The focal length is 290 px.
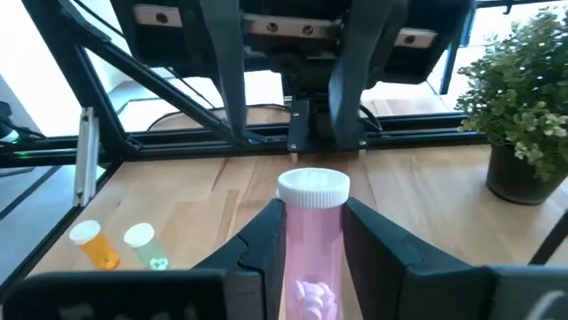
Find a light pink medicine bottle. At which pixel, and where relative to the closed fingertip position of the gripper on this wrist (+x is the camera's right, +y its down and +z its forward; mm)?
[310, 233], offset (-4, 7, -9)

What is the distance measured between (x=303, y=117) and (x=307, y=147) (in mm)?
83

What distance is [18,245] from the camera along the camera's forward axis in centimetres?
37.5

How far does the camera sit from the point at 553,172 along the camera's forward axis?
25.4 centimetres

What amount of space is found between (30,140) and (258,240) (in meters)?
0.712

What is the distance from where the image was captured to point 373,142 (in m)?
0.468

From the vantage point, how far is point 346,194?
10.2 centimetres

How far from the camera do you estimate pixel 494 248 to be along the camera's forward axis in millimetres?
307

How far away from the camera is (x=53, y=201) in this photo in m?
0.442

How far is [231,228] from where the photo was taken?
0.365m

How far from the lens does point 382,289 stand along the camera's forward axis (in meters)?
0.070

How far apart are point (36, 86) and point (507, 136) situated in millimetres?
2748

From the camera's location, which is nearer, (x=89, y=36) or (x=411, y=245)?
(x=411, y=245)

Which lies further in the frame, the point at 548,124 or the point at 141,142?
the point at 141,142

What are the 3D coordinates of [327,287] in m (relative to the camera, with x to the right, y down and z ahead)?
(0.014, 0.046, 0.105)

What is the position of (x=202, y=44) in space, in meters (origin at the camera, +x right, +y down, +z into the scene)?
(-0.045, -0.059, 0.147)

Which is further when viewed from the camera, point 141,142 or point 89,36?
point 141,142

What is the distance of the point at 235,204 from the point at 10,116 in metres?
0.512
